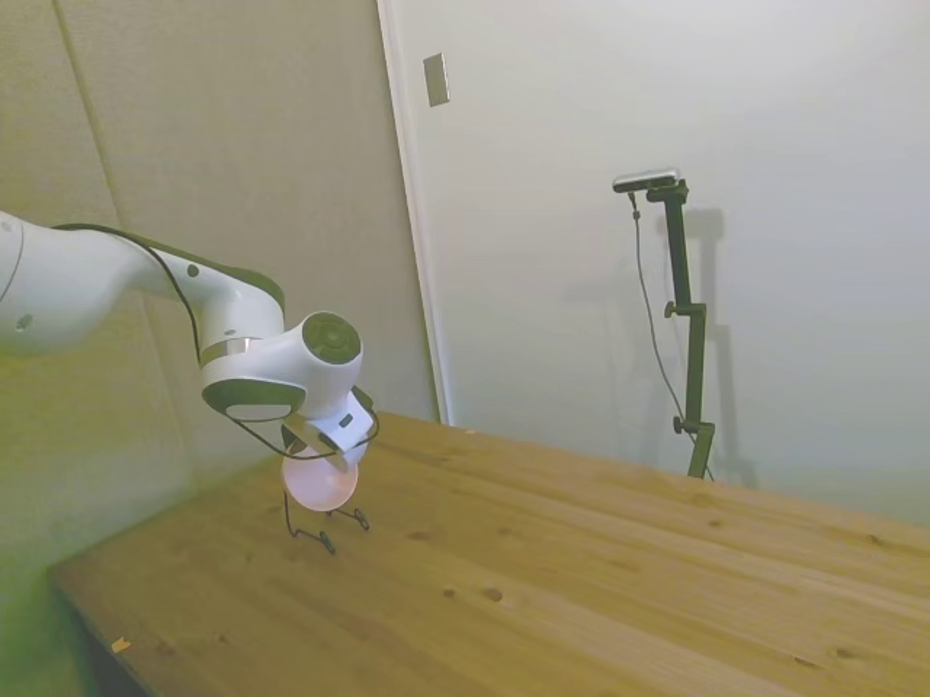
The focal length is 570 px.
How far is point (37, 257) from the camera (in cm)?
43.5
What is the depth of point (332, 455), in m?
0.79
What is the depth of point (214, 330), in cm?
63.4
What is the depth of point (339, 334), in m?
0.64
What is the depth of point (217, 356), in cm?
61.6
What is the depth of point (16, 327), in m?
0.43
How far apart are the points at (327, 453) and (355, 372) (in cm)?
18.8
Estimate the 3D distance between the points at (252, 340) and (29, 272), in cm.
22.5
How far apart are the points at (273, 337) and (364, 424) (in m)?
0.19
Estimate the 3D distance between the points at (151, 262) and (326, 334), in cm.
18.4
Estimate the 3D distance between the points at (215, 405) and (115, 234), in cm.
19.7
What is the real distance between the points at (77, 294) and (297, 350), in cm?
20.9
